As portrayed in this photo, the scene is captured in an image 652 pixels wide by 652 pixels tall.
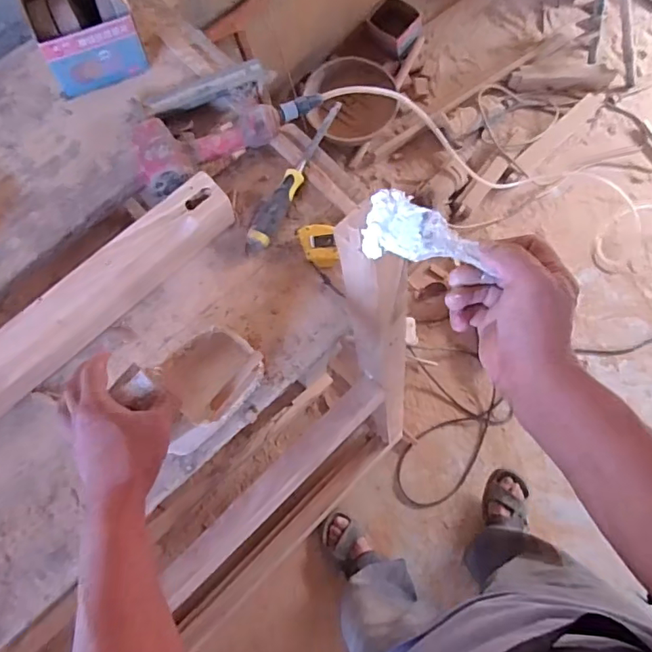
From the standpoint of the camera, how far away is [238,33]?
1.162 m

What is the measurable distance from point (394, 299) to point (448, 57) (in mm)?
1399

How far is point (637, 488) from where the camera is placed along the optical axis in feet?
1.105

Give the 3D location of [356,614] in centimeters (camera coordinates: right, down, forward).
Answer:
(4.0, 39.2, 70.9)

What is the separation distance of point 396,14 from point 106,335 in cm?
136.4

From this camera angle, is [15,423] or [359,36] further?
[359,36]

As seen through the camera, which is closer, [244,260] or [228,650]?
[244,260]

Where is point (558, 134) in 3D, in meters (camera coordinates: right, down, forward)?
(0.728, -0.602, 1.619)

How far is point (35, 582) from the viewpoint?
621 millimetres

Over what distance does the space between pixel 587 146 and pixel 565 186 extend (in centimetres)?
14.2

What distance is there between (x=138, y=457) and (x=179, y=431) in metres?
0.085

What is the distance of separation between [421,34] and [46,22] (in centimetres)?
123.7

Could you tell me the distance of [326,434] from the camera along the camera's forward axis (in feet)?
2.772

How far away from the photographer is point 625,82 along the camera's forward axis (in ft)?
5.506

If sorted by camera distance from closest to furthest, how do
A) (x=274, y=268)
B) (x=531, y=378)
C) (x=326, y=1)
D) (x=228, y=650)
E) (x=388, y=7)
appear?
(x=531, y=378) → (x=274, y=268) → (x=228, y=650) → (x=326, y=1) → (x=388, y=7)

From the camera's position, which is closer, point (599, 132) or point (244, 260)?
point (244, 260)

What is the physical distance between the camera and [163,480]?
645 millimetres

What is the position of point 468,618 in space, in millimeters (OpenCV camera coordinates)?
(128, 264, 474)

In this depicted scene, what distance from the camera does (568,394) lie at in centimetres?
36.7

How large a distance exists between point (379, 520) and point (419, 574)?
0.541 feet

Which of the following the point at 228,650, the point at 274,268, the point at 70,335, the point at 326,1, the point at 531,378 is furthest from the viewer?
the point at 326,1

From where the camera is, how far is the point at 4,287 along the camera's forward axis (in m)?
0.710

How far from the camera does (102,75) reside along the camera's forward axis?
0.736 m
